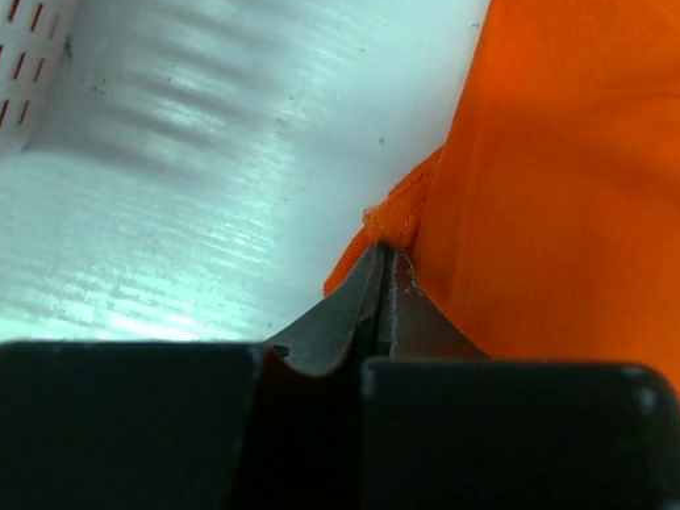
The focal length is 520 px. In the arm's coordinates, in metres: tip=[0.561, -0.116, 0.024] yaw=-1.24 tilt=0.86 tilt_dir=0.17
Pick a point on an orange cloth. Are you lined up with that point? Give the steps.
Orange cloth: pixel (622, 201)
Spot straight below the gripper: (386, 257)
Gap right in the picture ≈ 0.073 m
Gap up in the picture ≈ 0.017 m
Picture right, in the arm's axes = (cos(yaw), sin(yaw)) = (cos(-1.24), sin(-1.24)) = (0.325, -0.946)
Picture up, in the arm's axes = (-sin(yaw), cos(yaw)) = (0.946, 0.325)
Move = gap right × picture right + gap up × picture up = 0.073 × (0.325, -0.946) + 0.017 × (0.946, 0.325) = (0.040, -0.064) m
New position = tip + move = (0.561, -0.116) + (0.040, -0.064) = (0.601, -0.180) m
Length of the move = √(0.040² + (-0.064)²) = 0.075 m
Lined up (within 0.02 m)? 0.075 ≥ 0.02, so no
